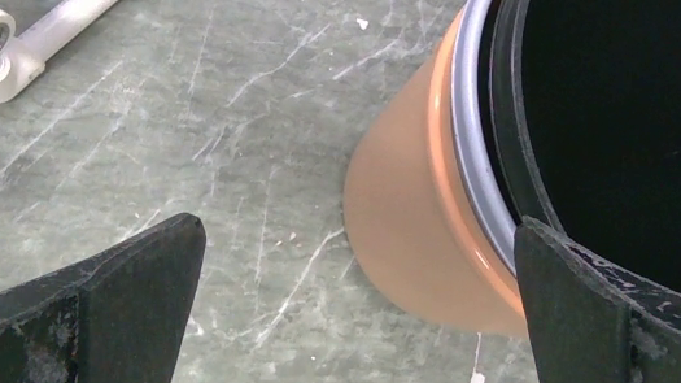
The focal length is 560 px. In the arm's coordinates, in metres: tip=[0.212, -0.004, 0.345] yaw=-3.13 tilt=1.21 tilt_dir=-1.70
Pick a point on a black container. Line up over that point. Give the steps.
Black container: pixel (680, 126)
Going straight down, the gripper lands at: (224, 296)
Offset right in the image ≈ 0.285 m
Offset up in the image ≈ 0.115 m
Image right, in the arm's axes = (cos(yaw), sin(yaw)) = (cos(-3.13), sin(-3.13)) = (-1.000, -0.012)
Image up, in the arm's axes = (-sin(yaw), cos(yaw)) = (0.012, -1.000)
Move = offset right × image right + offset up × image up = 0.285 × (-1.000, -0.012) + 0.115 × (0.012, -1.000) = (-0.284, -0.118) m
Goal = tip + move = (0.212, -0.004) + (-0.284, -0.118) = (-0.072, -0.122) m
Length of the move = √((-0.284)² + (-0.118)²) = 0.308 m
Lined up before the move (within 0.02 m)? 0.308 ≥ 0.02, so no
